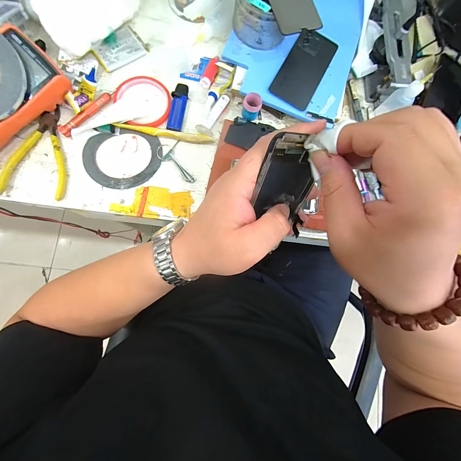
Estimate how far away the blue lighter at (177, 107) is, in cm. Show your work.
Opposite edges: (181, 83), (174, 130)
Physical size across the line of sight ≈ 8.0 cm
Size in the image = √((181 - 174)² + (130 - 83)²) = 48 px
Focal length ≈ 220 px
Depth = focal length × physical size / size in the image = 220 × 8.0 / 48 = 36.7 cm
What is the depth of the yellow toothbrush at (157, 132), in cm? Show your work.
Opposite edges: (114, 125), (215, 140)
Physical size across the line of sight ≈ 16.6 cm
Size in the image = √((215 - 114)² + (140 - 125)²) = 102 px
Depth = focal length × physical size / size in the image = 220 × 16.6 / 102 = 35.8 cm
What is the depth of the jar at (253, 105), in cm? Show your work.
Opposite edges: (251, 92), (251, 121)
Physical size across the line of sight ≈ 4.9 cm
Size in the image = 121 - 92 = 29 px
Depth = focal length × physical size / size in the image = 220 × 4.9 / 29 = 37.2 cm
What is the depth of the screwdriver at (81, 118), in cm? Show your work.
Opposite edges: (60, 134), (111, 97)
Physical size across the line of sight ≈ 9.9 cm
Size in the image = √((111 - 60)² + (134 - 97)²) = 63 px
Depth = focal length × physical size / size in the image = 220 × 9.9 / 63 = 34.6 cm
